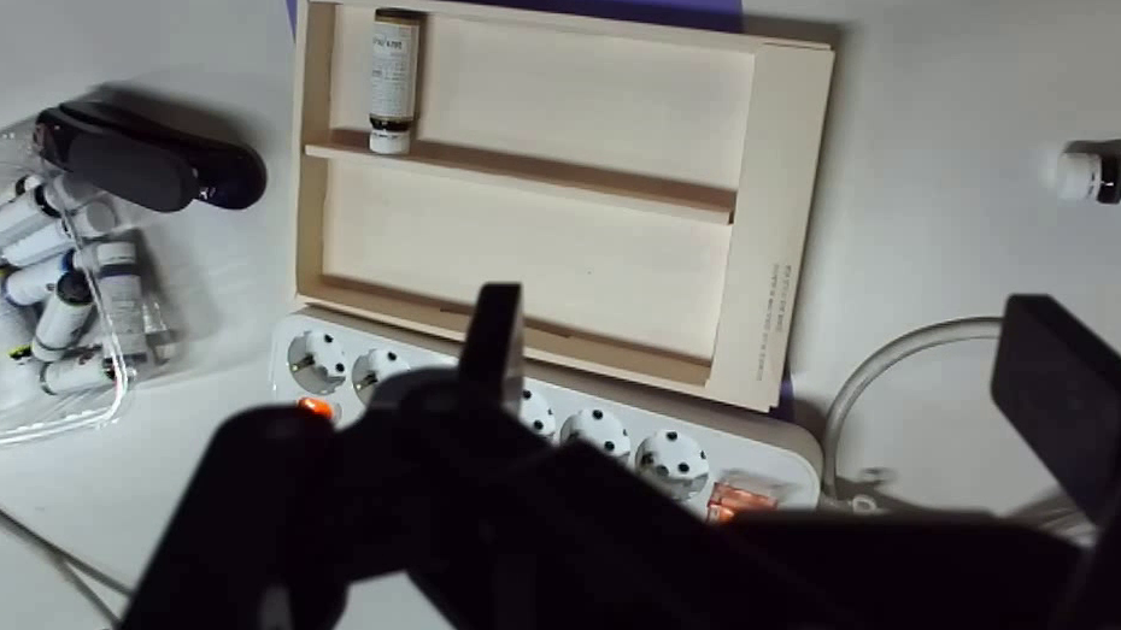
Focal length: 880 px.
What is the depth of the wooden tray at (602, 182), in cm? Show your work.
Real size ≈ 28.3 cm
Edges: (295, 148), (805, 229)
Apparent size = √((805 − 295)² + (229 − 148)²) = 516 px
Depth = focal length × real size / apparent size = 880 × 28.3 / 516 = 48.3 cm
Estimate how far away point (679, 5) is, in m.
0.452
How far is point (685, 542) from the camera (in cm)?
8.3
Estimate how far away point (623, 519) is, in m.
0.087
